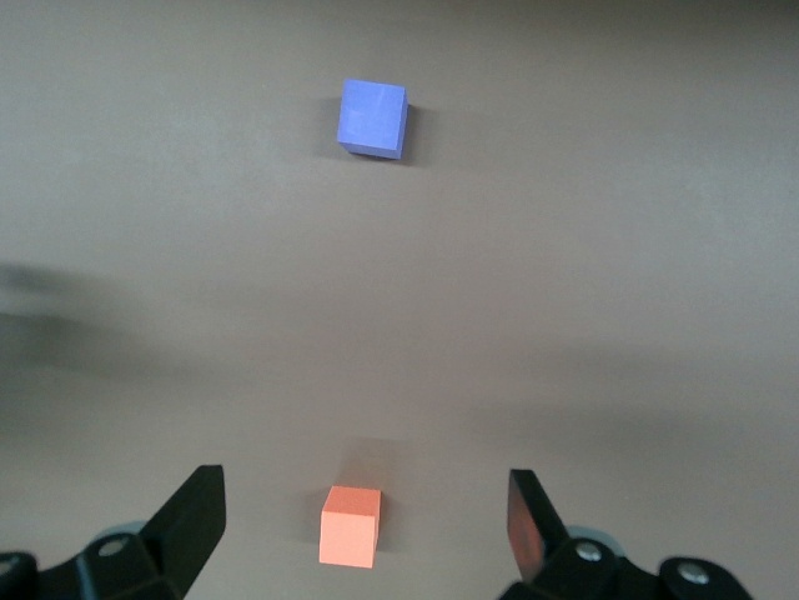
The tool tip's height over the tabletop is 15.5 inches.
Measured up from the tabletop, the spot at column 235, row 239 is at 0.0 inches.
